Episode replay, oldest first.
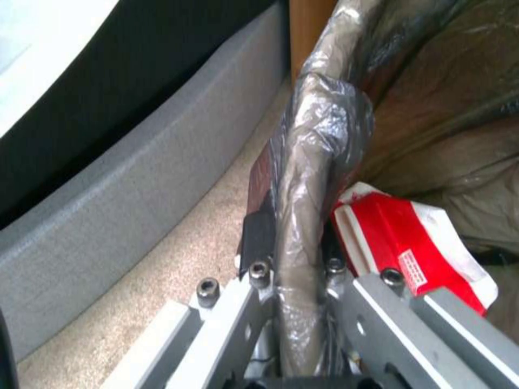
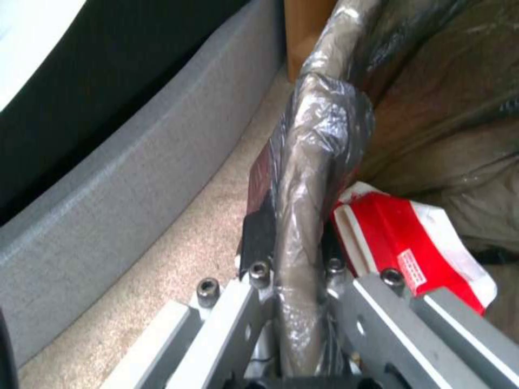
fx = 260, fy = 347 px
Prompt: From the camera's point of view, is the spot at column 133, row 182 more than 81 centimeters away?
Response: No.

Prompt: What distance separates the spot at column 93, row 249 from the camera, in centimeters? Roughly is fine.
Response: 40 centimeters.

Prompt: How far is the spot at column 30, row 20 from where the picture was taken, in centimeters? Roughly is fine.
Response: 24 centimeters.

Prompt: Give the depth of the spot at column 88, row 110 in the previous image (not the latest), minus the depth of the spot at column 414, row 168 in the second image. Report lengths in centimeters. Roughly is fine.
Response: 9 centimeters.

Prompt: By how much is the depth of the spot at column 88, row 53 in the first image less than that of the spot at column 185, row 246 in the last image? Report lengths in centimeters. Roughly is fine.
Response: 19 centimeters.

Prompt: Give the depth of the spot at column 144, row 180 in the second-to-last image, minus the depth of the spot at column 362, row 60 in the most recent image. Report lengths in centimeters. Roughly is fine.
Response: 28 centimeters.

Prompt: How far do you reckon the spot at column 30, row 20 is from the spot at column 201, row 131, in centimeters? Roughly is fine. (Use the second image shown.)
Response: 25 centimeters.

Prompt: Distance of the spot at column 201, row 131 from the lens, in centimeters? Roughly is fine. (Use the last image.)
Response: 46 centimeters.

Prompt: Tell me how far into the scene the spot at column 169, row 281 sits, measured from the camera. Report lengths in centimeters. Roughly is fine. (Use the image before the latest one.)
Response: 46 centimeters.

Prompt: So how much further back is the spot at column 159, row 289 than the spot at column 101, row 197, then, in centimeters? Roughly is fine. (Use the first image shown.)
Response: 8 centimeters.

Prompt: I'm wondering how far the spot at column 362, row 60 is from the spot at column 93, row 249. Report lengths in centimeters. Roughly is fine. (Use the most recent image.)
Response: 42 centimeters.

